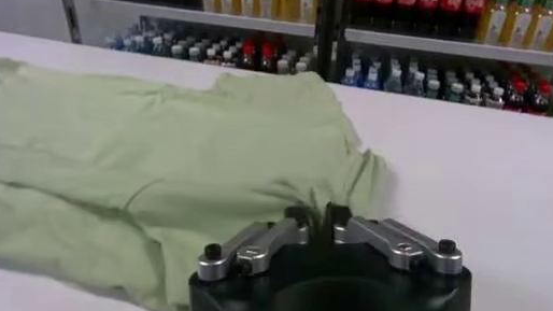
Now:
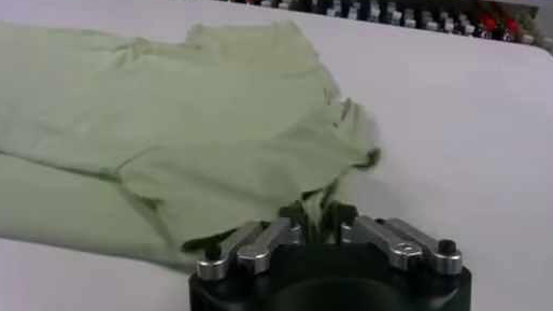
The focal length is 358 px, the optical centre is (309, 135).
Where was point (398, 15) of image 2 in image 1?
[421, 76]
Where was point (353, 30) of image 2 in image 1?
[375, 102]
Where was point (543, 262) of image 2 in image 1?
out of view
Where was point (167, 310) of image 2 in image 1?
out of view
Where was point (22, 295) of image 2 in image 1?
out of view
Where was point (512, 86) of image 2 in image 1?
out of view
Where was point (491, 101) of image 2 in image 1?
out of view
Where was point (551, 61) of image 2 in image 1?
out of view
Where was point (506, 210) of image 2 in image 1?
out of view
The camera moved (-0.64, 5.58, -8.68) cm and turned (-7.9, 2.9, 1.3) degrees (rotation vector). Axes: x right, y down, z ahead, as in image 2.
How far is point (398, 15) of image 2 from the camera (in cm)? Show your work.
Match in image 1: (421, 76)
Lens distortion: small
With the camera's turn undone = (421, 76) rotated by (7.9, -2.9, -1.3) degrees = (403, 23)
Disparity in y = 23 - 15 = 8 px, too small to triangulate
Depth by eye ≈ 132.4 cm
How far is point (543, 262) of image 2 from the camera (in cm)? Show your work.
Match in image 1: out of view, so can't triangulate
Depth by eye ≈ 27.7 cm
